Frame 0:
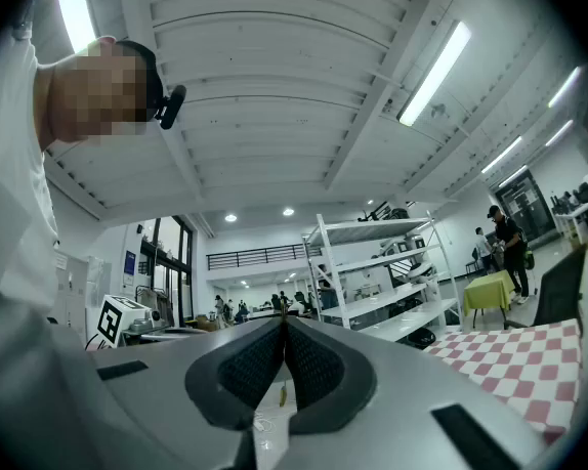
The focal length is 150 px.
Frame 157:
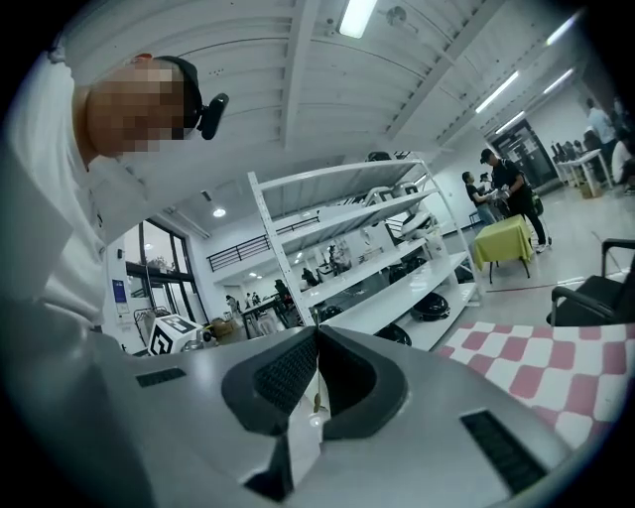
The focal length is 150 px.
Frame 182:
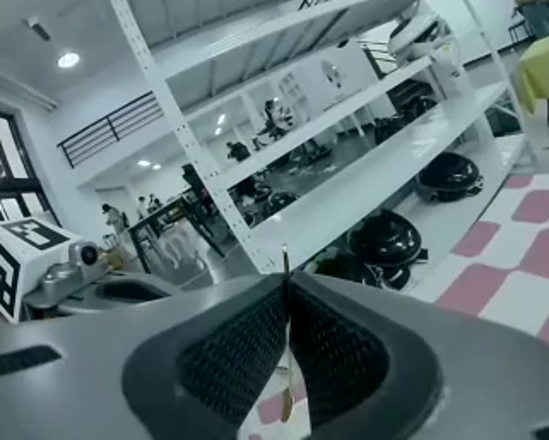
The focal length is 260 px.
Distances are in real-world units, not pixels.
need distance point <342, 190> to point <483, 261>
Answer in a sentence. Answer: The segment joining point <342, 190> and point <483, 261> has a length of 0.99 m.
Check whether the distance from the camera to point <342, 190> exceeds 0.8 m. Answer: yes
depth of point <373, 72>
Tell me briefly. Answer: From the lens, point <373, 72> is about 3.39 m away.
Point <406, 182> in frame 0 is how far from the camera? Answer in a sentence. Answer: The image puts point <406, 182> in frame 0 at a depth of 2.81 m.
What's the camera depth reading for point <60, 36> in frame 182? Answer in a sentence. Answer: The estimated depth of point <60, 36> in frame 182 from the camera is 3.23 m.
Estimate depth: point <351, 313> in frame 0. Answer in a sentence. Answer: In camera coordinates, point <351, 313> in frame 0 has a depth of 1.07 m.
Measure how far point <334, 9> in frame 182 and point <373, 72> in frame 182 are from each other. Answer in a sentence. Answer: The direct distance between point <334, 9> in frame 182 and point <373, 72> in frame 182 works out to 3.17 m.
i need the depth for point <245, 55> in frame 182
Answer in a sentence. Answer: The camera sees point <245, 55> in frame 182 at a depth of 0.99 m.
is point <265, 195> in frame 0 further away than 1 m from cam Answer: yes
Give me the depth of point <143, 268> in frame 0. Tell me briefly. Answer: The scene depth at point <143, 268> in frame 0 is 2.85 m.
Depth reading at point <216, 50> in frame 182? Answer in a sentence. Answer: The camera is separated from point <216, 50> in frame 182 by 0.75 m.
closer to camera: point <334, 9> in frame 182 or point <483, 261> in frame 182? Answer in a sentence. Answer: Of point <334, 9> in frame 182 and point <483, 261> in frame 182, the camera is closer to point <483, 261> in frame 182.
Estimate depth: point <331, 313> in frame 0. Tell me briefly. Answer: Point <331, 313> in frame 0 sits 1.25 m from the camera.
